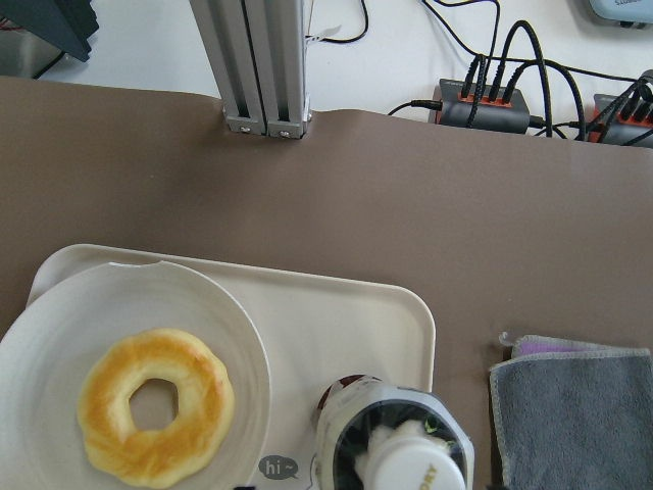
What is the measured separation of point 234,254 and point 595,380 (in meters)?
0.293

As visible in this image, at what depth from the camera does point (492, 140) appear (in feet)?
1.349

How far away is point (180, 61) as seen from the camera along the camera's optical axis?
540 millimetres

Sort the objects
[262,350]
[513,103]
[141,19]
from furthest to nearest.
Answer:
[141,19]
[513,103]
[262,350]

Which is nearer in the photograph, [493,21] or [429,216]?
[429,216]

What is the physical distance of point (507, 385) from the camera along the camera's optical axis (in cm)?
35.3

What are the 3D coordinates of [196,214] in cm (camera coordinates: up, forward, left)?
(2.3, 38.6, 10.7)

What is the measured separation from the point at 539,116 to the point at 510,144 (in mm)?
146

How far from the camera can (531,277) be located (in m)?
0.382

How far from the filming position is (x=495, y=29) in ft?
1.846

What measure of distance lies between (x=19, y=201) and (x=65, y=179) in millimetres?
40

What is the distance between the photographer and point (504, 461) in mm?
337

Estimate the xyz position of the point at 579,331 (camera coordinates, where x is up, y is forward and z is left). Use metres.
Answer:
(-0.069, 0.372, -0.198)

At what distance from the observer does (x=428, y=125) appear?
41.3cm

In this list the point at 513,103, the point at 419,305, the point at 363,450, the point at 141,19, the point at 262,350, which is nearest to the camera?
the point at 363,450

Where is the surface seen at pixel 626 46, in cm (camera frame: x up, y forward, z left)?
(23.7, 56.4, -36.0)

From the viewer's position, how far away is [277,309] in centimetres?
36.7

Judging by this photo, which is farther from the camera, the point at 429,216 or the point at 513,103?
the point at 513,103

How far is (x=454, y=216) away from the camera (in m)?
0.393

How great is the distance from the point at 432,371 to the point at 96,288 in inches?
10.14

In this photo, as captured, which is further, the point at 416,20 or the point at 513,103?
the point at 416,20

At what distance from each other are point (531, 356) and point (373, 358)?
0.384ft

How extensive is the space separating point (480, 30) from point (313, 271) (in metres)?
0.386
